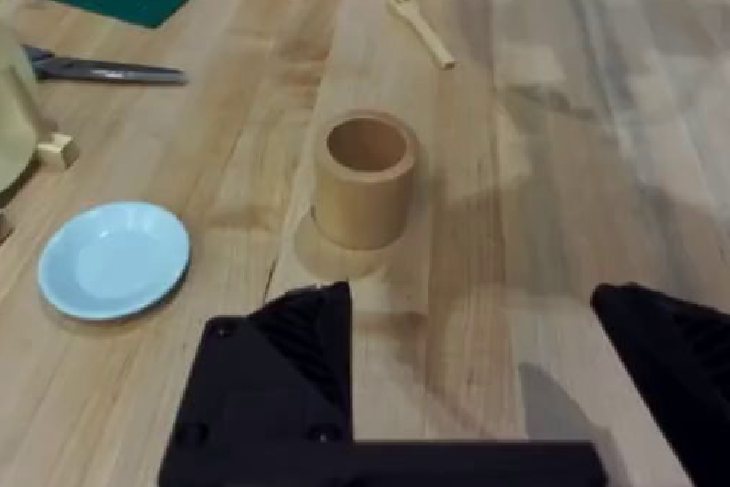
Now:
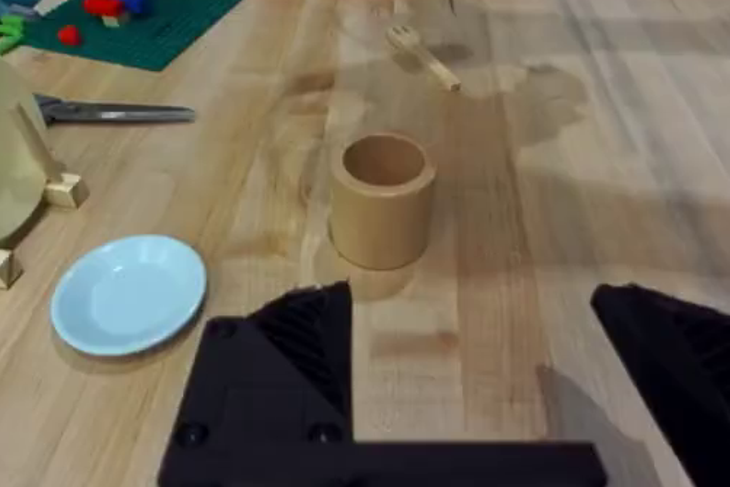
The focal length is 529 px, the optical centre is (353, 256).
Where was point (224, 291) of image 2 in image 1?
[207, 261]
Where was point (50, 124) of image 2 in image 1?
[42, 80]
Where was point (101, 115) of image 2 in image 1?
[93, 73]
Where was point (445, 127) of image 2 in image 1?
[435, 106]
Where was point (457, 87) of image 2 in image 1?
[450, 65]
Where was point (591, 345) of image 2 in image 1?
[549, 333]
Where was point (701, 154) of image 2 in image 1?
[682, 151]
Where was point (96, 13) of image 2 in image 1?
out of view
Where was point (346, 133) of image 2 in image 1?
[337, 106]
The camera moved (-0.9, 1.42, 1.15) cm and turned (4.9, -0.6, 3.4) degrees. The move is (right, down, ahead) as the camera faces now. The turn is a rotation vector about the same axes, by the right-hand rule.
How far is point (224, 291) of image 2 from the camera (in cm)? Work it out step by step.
Same point in image 1: (207, 261)
Lens distortion: small
Without the rotation = (207, 261) rotated by (-4.9, 0.6, -3.4) degrees = (214, 315)
Disparity in y = 315 − 291 = 24 px
Pixels from centre = 315 − 256 = 59 px
Depth = (focal length × move down − pixels from centre × move ahead) ÷ disparity = (529 × 1.42 − 59 × 1.15) ÷ 24 = (751.18 − 67.85) ÷ 24 = 683.33 ÷ 24 = 28.5 cm
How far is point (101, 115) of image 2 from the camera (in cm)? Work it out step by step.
Same point in image 1: (93, 73)
Lens distortion: small
Without the rotation = (93, 73) rotated by (-4.9, 0.6, -3.4) degrees = (97, 138)
Disparity in y = 138 − 115 = 23 px
Pixels from centre = 138 − 256 = -118 px
Depth = (focal length × move down − pixels from centre × move ahead) ÷ disparity = (529 × 1.42 − (-118) × 1.15) ÷ 23 = (751.18 − (-135.7)) ÷ 23 = 886.88 ÷ 23 = 38.6 cm
